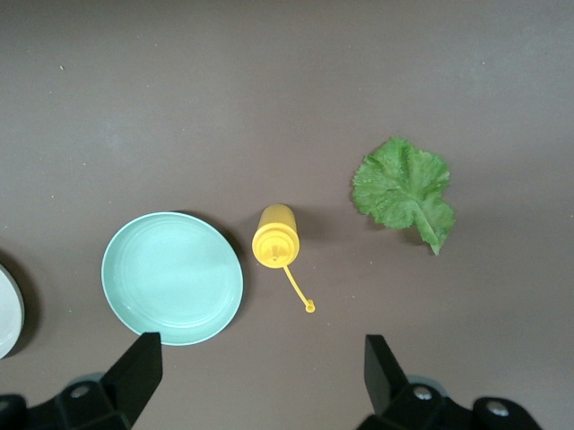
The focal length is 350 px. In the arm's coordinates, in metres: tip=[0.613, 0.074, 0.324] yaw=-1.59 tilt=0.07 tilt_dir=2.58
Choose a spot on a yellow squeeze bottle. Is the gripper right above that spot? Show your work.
Yellow squeeze bottle: pixel (275, 239)
Where the gripper would land: (282, 246)
Error right in the picture ≈ -0.006 m
Error up in the picture ≈ 0.007 m
Picture right, in the arm's axes = (cos(yaw), sin(yaw)) = (cos(-1.59), sin(-1.59)) = (-0.019, -1.000)
Picture up, in the arm's axes = (-sin(yaw), cos(yaw)) = (1.000, -0.019)
Move = error right × picture right + error up × picture up = -0.006 × (-0.019, -1.000) + 0.007 × (1.000, -0.019) = (0.007, 0.006) m
Goal = tip + move = (0.613, 0.074) + (0.007, 0.006) = (0.620, 0.080) m
Length of the move = √(0.007² + 0.006²) = 0.009 m
Lined up (within 0.02 m)? 0.009 < 0.02, so yes
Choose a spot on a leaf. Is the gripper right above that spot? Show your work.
Leaf: pixel (401, 179)
Where the gripper would land: (282, 246)
Error right in the picture ≈ 0.153 m
Error up in the picture ≈ 0.054 m
Picture right, in the arm's axes = (cos(yaw), sin(yaw)) = (cos(-1.59), sin(-1.59)) = (-0.019, -1.000)
Picture up, in the arm's axes = (-sin(yaw), cos(yaw)) = (1.000, -0.019)
Move = error right × picture right + error up × picture up = 0.153 × (-0.019, -1.000) + 0.054 × (1.000, -0.019) = (0.051, -0.154) m
Goal = tip + move = (0.613, 0.074) + (0.051, -0.154) = (0.664, -0.080) m
Length of the move = √(0.051² + (-0.154)²) = 0.162 m
Lined up (within 0.02 m)? 0.162 ≥ 0.02, so no
